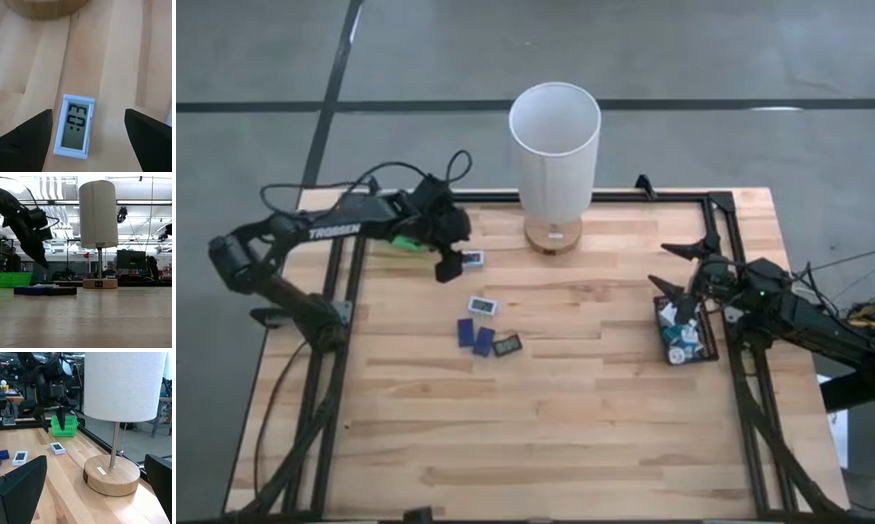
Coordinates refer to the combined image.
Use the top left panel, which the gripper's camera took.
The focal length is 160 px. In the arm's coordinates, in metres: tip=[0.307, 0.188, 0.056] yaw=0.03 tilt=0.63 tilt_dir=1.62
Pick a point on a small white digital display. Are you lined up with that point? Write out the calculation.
Small white digital display: at (74, 125)
Spot straight below the gripper: (86, 120)
Error right in the picture ≈ -0.012 m
Error up in the picture ≈ -0.005 m
Picture right, in the arm's axes = (cos(yaw), sin(yaw)) = (cos(0.03), sin(0.03)) = (1.000, 0.030)
Picture up, in the arm's axes = (-sin(yaw), cos(yaw)) = (-0.030, 1.000)
Move = error right * picture right + error up * picture up = -0.012 * (1.000, 0.030) + (-0.005) * (-0.030, 1.000) = (-0.012, -0.005) m
Goal = tip + move = (0.307, 0.188) + (-0.012, -0.005) = (0.295, 0.183) m
Distance to move = sqrt((-0.012)^2 + (-0.005)^2) = 0.013 m
Lined up (within 0.02 m)? 0.013 < 0.02, so yes
